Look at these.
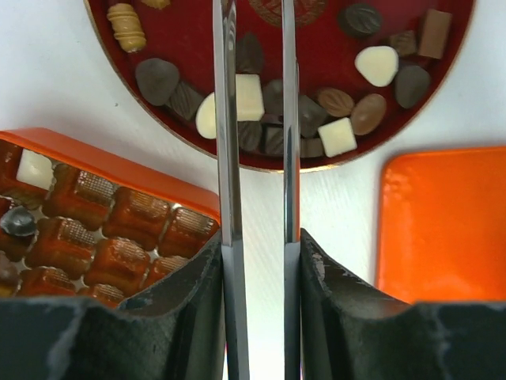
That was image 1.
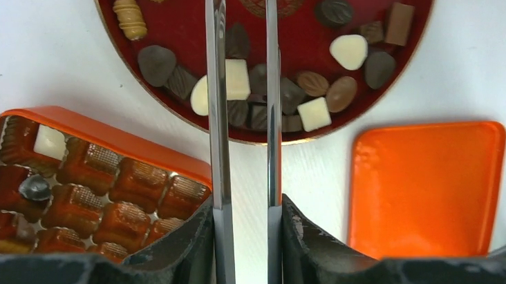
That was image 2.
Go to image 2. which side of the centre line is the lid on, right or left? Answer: right
